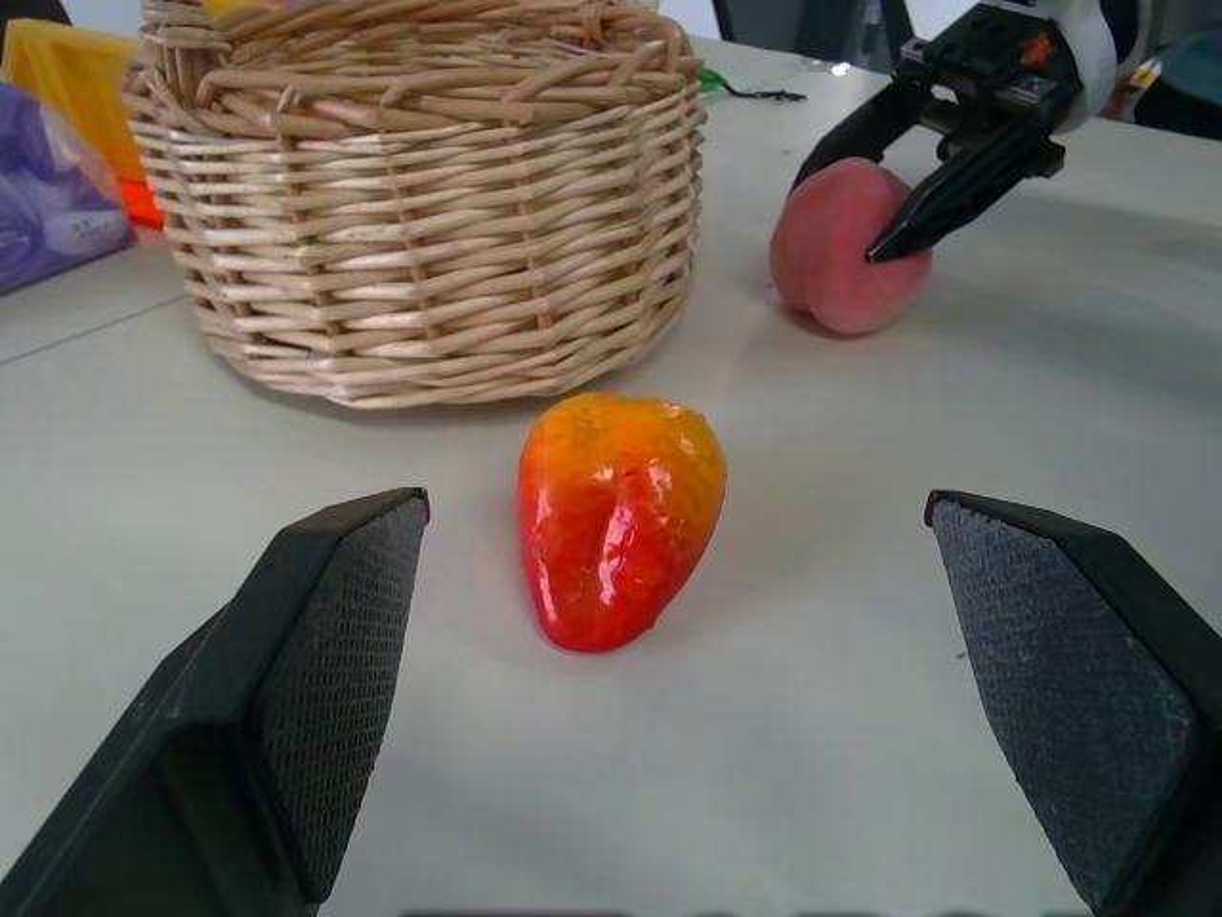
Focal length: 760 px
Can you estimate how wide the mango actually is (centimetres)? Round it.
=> approx. 5 cm
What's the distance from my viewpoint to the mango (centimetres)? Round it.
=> approx. 18 cm
